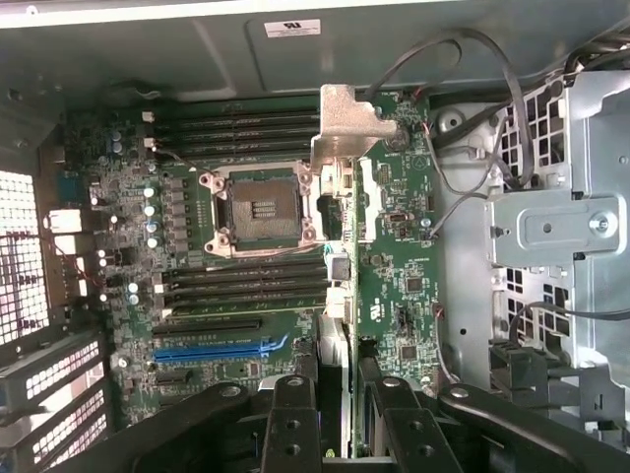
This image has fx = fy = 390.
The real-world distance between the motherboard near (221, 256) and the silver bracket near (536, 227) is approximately 0.23 m.
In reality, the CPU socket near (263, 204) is 0.09 m wide.
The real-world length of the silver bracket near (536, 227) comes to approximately 0.09 m.
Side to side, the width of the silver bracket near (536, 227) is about 0.05 m.
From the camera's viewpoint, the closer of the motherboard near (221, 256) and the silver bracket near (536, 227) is the silver bracket.
